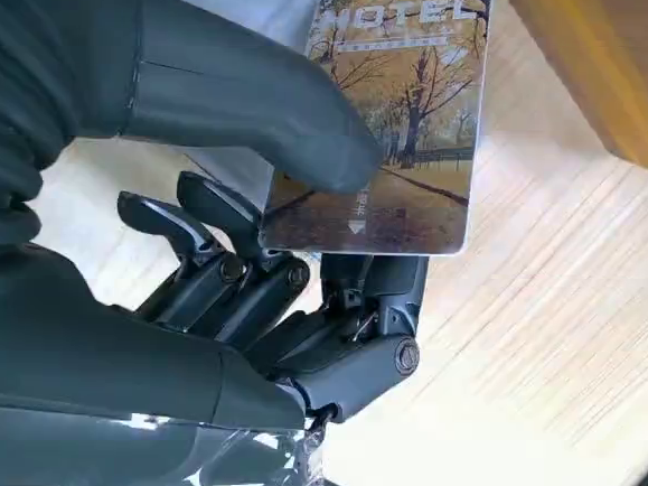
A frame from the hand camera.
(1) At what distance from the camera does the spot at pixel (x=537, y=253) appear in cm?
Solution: Around 24.0 centimeters.
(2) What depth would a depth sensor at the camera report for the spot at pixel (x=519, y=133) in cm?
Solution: Around 21.4 centimeters.
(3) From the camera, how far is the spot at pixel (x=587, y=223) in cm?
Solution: Around 23.9 centimeters.
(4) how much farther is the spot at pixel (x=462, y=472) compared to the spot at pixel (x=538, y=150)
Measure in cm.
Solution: Around 7.3 centimeters.
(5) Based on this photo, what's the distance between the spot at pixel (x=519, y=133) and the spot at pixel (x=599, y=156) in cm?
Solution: Around 4.8 centimeters.
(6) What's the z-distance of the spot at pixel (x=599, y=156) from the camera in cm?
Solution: Around 22.6 centimeters.
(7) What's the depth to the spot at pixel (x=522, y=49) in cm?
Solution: Around 20.0 centimeters.
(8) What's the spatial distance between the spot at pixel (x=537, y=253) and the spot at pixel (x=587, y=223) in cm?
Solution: Around 3.1 centimeters.
